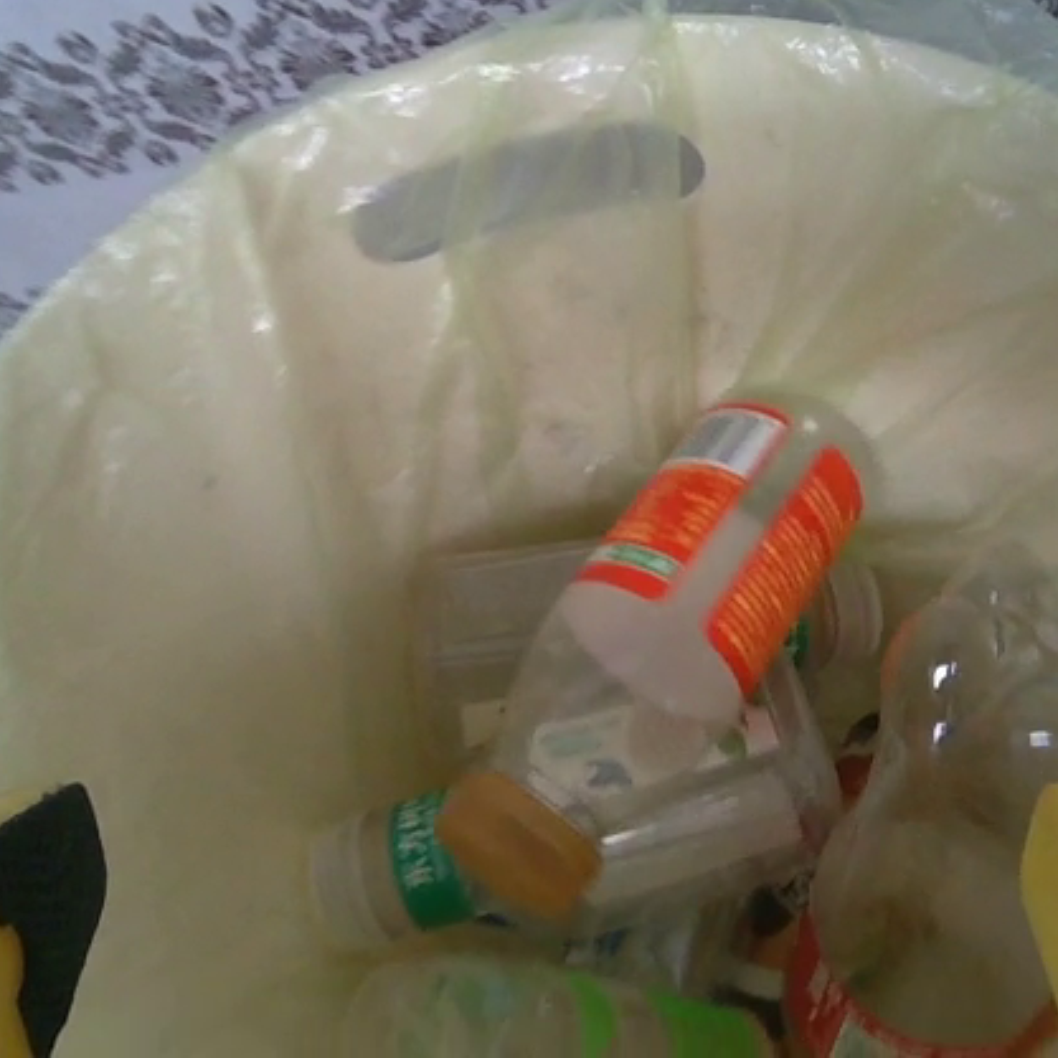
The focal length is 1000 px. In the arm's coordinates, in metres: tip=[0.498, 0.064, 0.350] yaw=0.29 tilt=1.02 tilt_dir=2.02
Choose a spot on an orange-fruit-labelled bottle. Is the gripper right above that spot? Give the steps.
Orange-fruit-labelled bottle: pixel (602, 678)
Going straight down, the gripper lands at: (765, 998)
Offset right in the picture ≈ -0.026 m
Offset up in the picture ≈ 0.067 m
Picture right, in the arm's axes = (cos(yaw), sin(yaw)) = (cos(0.29), sin(0.29)) = (0.958, 0.286)
Picture up, in the arm's axes = (-sin(yaw), cos(yaw)) = (-0.286, 0.958)
Move = offset right × picture right + offset up × picture up = -0.026 × (0.958, 0.286) + 0.067 × (-0.286, 0.958) = (-0.044, 0.057) m
Target = tip + move = (0.498, 0.064) + (-0.044, 0.057) = (0.454, 0.121) m
Distance to move = √((-0.044)² + 0.057²) = 0.072 m
Lined up (within 0.02 m)? 0.072 ≥ 0.02, so no
